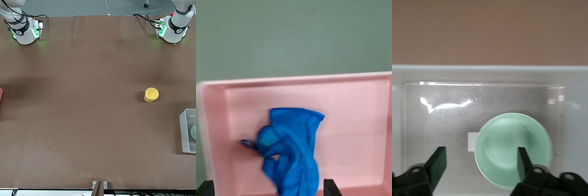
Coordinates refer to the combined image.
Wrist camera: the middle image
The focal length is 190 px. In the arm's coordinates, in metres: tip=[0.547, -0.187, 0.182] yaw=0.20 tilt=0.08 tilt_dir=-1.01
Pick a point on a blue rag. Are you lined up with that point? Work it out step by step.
Blue rag: pixel (292, 153)
Where the gripper would land: (271, 131)
Offset right in the picture ≈ 0.036 m
Offset up in the picture ≈ -0.038 m
Picture right, in the arm's axes = (cos(yaw), sin(yaw)) = (cos(0.20), sin(0.20)) = (0.980, 0.199)
Picture up, in the arm's axes = (-sin(yaw), cos(yaw)) = (-0.199, 0.980)
Move = offset right × picture right + offset up × picture up = 0.036 × (0.980, 0.199) + (-0.038) × (-0.199, 0.980) = (0.043, -0.030) m
Goal = tip + move = (0.547, -0.187) + (0.043, -0.030) = (0.590, -0.217) m
Distance to move = √(0.043² + (-0.030)²) = 0.052 m
Lined up (within 0.02 m)? 0.052 ≥ 0.02, so no
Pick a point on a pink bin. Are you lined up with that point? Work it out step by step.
Pink bin: pixel (356, 95)
Where the gripper would land: (271, 131)
Offset right in the picture ≈ 0.159 m
Offset up in the picture ≈ 0.059 m
Picture right, in the arm's axes = (cos(yaw), sin(yaw)) = (cos(0.20), sin(0.20)) = (0.980, 0.199)
Picture up, in the arm's axes = (-sin(yaw), cos(yaw)) = (-0.199, 0.980)
Move = offset right × picture right + offset up × picture up = 0.159 × (0.980, 0.199) + 0.059 × (-0.199, 0.980) = (0.144, 0.089) m
Goal = tip + move = (0.547, -0.187) + (0.144, 0.089) = (0.691, -0.098) m
Distance to move = √(0.144² + 0.089²) = 0.169 m
Lined up (within 0.02 m)? 0.169 ≥ 0.02, so no
